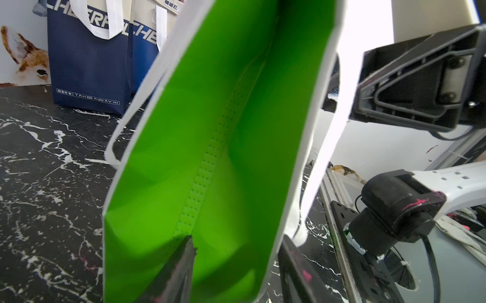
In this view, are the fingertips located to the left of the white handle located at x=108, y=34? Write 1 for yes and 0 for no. 0
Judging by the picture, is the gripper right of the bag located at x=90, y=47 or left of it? right
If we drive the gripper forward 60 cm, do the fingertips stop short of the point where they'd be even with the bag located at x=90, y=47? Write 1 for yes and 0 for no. 0
